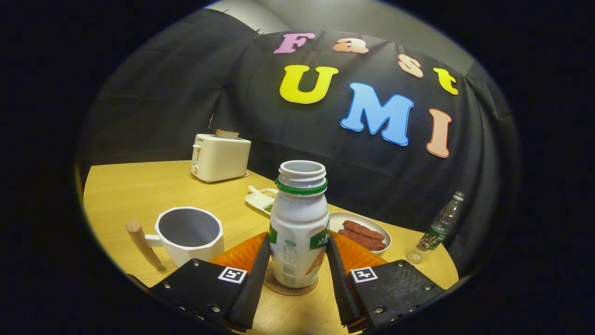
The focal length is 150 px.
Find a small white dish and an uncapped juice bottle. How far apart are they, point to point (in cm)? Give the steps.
Small white dish: at (261, 198), depth ≈ 42.7 cm
Uncapped juice bottle: at (299, 228), depth ≈ 10.4 cm
Offset across the image ≈ 12.0 cm
Depth offset = 42.7 - 10.4 = 32.3 cm
Total distance = √(offset across the image² + depth offset²) = √(12.0² + 32.3²) = 34.5 cm
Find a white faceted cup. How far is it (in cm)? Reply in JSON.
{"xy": [189, 236], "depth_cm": 14.6}
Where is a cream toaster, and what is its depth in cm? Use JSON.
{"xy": [219, 157], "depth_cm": 50.3}
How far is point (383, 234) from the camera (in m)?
0.335
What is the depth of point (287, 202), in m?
0.107
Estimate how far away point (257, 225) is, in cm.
31.4
